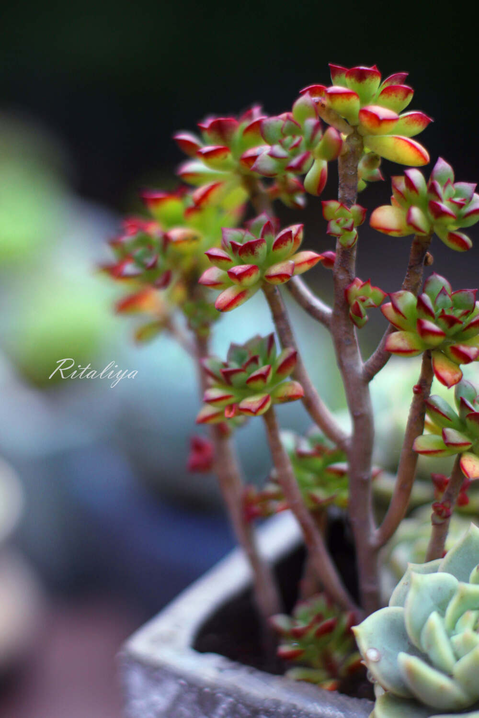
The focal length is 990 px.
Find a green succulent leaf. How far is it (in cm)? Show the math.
Pixel: (385, 647)
Opposite edges: (378, 610), (395, 694)
Span in pixels = √((395 - 378)² + (694 - 610)²) = 86 px
Real span ≈ 2.3 cm
Distance = focal length × real span / span in pixels = 990 × 2.3 / 86 = 26.5 cm
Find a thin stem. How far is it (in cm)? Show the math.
Pixel: (356, 397)
Opposite edges: (349, 139), (367, 612)
Span in pixels = √((367 - 349)² + (612 - 139)²) = 473 px
Real span ≈ 14.6 cm
Distance = focal length × real span / span in pixels = 990 × 14.6 / 473 = 30.6 cm
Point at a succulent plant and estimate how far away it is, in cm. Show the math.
Pixel: (309, 475)
Opposite edges: (245, 508), (345, 456)
Span in pixels = √((345 - 245)² + (508 - 456)²) = 113 px
Real span ≈ 3.9 cm
Distance = focal length × real span / span in pixels = 990 × 3.9 / 113 = 34.2 cm
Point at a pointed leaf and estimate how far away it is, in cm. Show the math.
Pixel: (398, 149)
Opposite edges: (364, 139), (428, 159)
Span in pixels = √((428 - 364)² + (159 - 139)²) = 67 px
Real span ≈ 1.9 cm
Distance = focal length × real span / span in pixels = 990 × 1.9 / 67 = 28.1 cm
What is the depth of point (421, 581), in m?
0.266
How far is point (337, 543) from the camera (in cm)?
42.2
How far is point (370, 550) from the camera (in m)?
0.323
